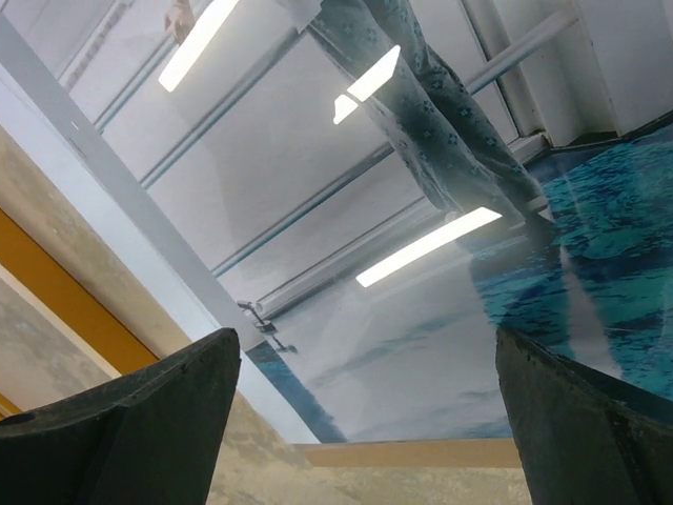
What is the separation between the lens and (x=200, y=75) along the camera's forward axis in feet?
0.462

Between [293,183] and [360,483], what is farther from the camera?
[360,483]

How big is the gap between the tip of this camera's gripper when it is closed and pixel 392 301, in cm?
1.9

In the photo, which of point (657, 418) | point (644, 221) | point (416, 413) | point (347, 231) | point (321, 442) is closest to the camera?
point (657, 418)

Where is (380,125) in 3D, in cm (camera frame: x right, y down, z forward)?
(1.2, -3.4, 12.4)

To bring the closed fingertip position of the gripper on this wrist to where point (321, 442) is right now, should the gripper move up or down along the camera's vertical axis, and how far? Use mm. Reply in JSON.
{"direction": "down", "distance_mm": 73}

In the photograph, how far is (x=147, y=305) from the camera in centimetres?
24.3

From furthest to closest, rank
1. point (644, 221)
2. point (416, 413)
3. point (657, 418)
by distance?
point (416, 413), point (644, 221), point (657, 418)

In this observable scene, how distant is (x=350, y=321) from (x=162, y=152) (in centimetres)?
9.2

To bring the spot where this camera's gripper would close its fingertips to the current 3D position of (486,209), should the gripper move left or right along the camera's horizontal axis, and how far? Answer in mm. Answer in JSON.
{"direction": "right", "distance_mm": 32}

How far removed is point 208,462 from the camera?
121mm

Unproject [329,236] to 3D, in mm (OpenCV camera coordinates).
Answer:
(-2, -5, 155)

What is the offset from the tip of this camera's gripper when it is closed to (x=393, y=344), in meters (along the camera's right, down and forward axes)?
(0.012, 0.007, 0.024)

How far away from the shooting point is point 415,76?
0.367ft

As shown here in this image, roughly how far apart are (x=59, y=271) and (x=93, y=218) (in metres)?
0.066

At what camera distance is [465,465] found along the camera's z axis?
0.202m

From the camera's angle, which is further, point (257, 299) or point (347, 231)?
point (257, 299)

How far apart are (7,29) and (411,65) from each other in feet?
0.478

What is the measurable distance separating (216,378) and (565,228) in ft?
0.334

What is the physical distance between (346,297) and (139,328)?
0.148 m

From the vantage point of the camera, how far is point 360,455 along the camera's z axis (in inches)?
9.29

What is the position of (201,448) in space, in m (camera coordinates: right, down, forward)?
(-0.034, 0.049, 0.116)

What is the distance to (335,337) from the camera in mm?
184

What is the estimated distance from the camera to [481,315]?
145mm

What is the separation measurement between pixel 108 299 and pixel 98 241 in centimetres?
4.3

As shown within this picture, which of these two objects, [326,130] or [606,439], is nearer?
[606,439]

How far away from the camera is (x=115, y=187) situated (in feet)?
0.628
